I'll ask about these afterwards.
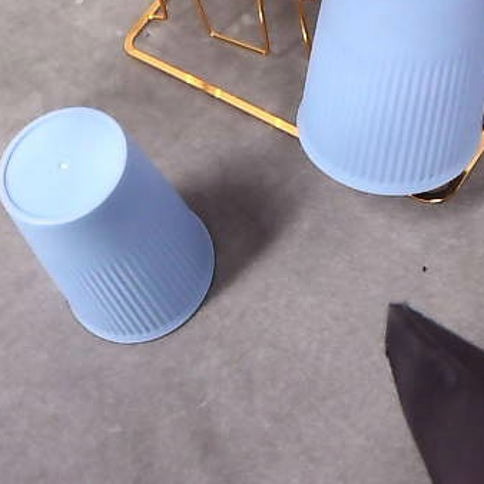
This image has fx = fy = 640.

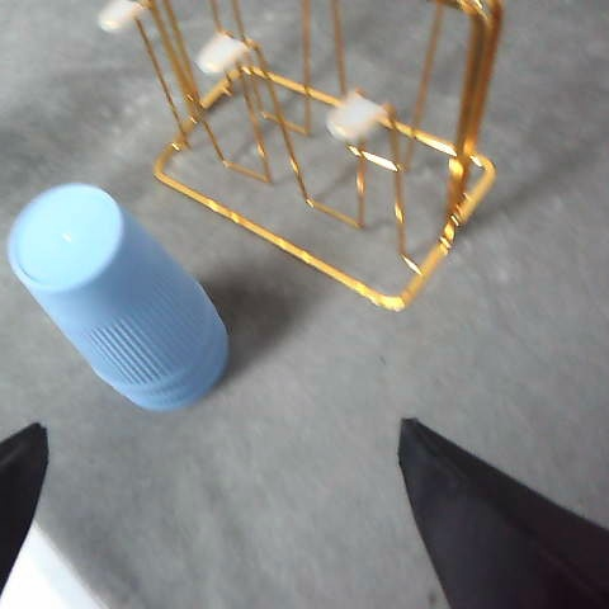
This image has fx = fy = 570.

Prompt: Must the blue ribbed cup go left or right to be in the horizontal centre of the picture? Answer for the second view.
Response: Right

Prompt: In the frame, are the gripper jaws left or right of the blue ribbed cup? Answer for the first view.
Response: Right

